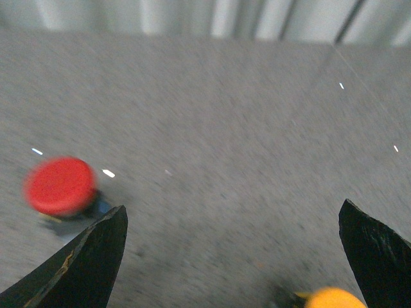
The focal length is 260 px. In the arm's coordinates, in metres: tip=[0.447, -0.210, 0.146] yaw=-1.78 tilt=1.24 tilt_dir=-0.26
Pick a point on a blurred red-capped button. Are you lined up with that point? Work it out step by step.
Blurred red-capped button: pixel (60, 186)
Going straight down, the gripper lands at: (190, 289)
Gap right in the picture ≈ -0.086 m
Gap up in the picture ≈ 0.033 m
Picture right, in the arm's axes = (cos(yaw), sin(yaw)) = (cos(-1.78), sin(-1.78)) = (-0.208, -0.978)
Picture up, in the arm's axes = (-sin(yaw), cos(yaw)) = (0.978, -0.208)
Move = gap right × picture right + gap up × picture up = -0.086 × (-0.208, -0.978) + 0.033 × (0.978, -0.208) = (0.050, 0.077) m
Target = tip + move = (0.447, -0.210) + (0.050, 0.077) = (0.497, -0.133) m
Distance to move = √(0.050² + 0.077²) = 0.092 m
Lined up (within 0.02 m)? 0.092 ≥ 0.02, so no
